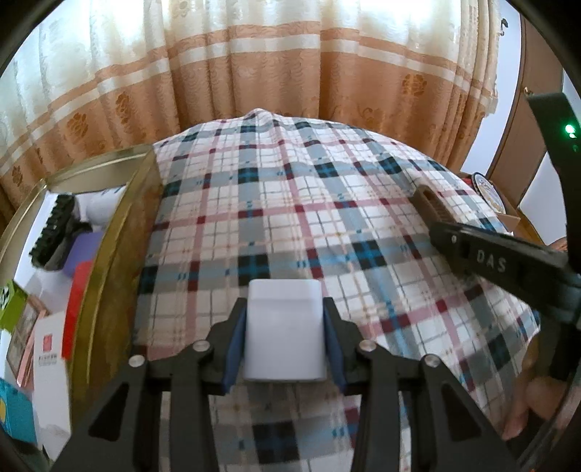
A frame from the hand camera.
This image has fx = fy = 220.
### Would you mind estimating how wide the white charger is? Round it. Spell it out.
Four centimetres.

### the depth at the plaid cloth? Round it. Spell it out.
Nineteen centimetres.

